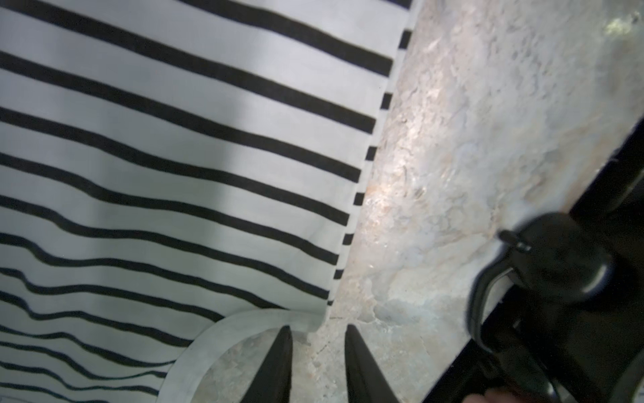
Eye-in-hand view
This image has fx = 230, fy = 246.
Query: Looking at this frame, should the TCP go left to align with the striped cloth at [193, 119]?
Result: yes
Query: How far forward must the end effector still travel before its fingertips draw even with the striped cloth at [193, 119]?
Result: 32 mm
